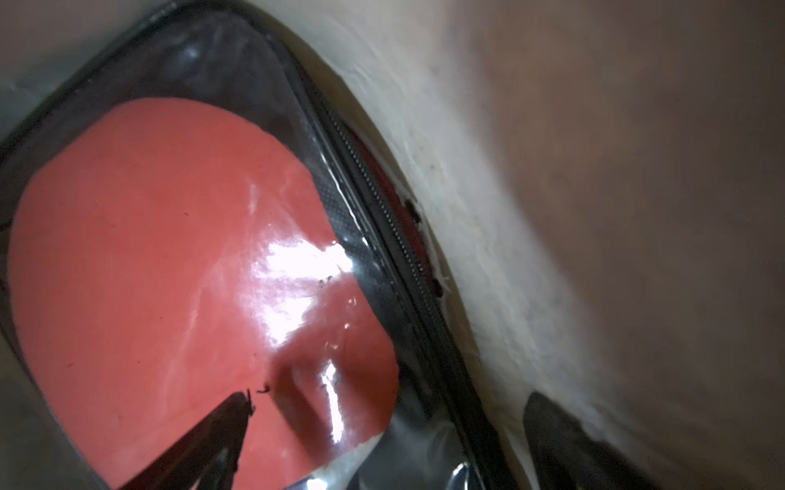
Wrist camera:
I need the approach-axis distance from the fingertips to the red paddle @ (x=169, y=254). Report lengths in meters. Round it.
About 0.04 meters, forward only.
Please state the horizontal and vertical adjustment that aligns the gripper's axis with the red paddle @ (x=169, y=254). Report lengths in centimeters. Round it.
Go 9 centimeters left and 4 centimeters up.
